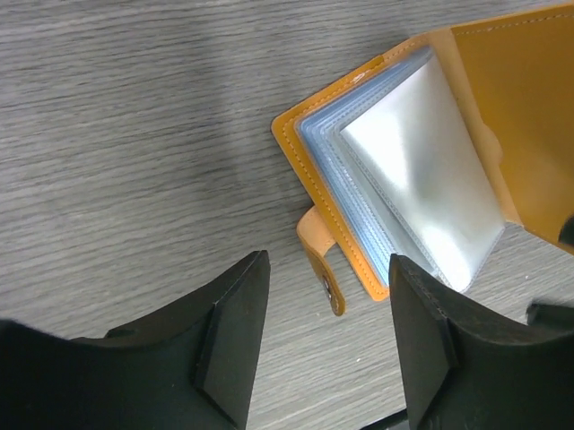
**Question:** In a horizontally flipped, selfie-style version of this photo, is the orange-tan bifold card holder @ 456,142 on the left or right?
(1) right (2) left
**Answer:** 2

**Question:** To push the orange-tan bifold card holder @ 456,142 off the nearer of the photo's left and right edges, which side of it do I poke, left or right?
(1) right (2) left
**Answer:** 2

